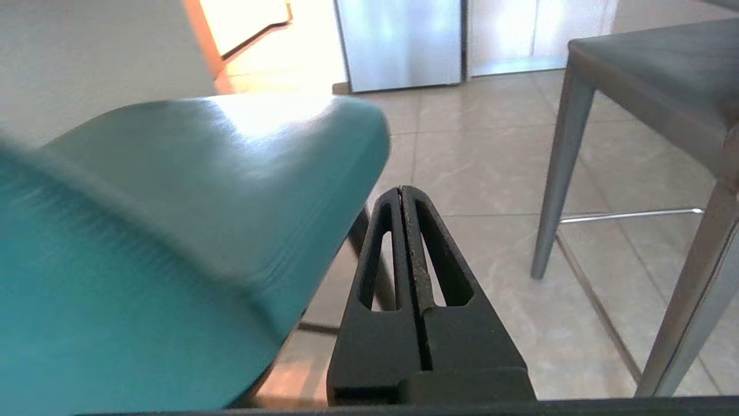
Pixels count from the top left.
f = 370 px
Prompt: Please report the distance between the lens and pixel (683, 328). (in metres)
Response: 0.434 m

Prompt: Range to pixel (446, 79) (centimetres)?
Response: 202.4 cm

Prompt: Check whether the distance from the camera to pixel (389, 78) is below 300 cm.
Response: yes

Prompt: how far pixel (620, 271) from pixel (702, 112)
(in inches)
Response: 26.8 in

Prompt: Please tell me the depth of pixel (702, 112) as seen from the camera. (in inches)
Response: 14.8 in

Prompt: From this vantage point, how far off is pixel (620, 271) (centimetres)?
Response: 93.6 cm

